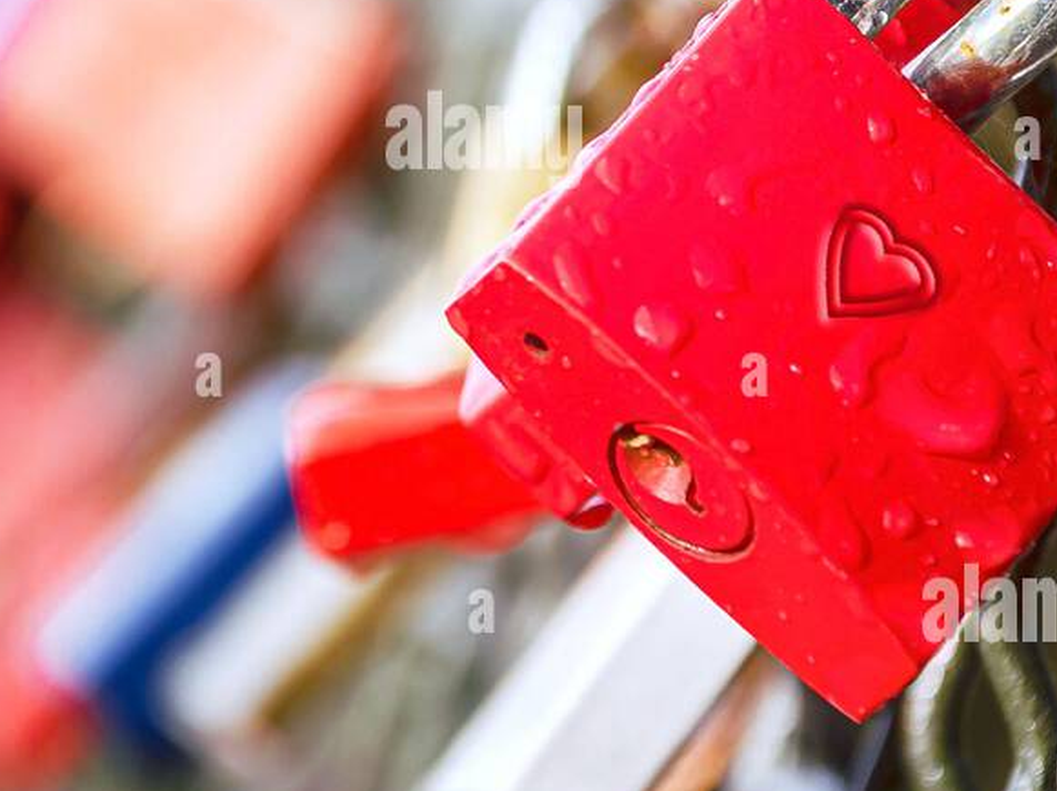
- depth order the white padlock seen at (577, 726) vs the padlock keyhole cover - farther: white padlock
- the blue padlock seen at (177, 559) depth estimate (centimetres): 29.0
- the white padlock seen at (577, 726) ↔ the blue padlock seen at (177, 559) distance (centimetres): 7.1
- lens-to-surface at (475, 11) distance (centimetres): 31.7
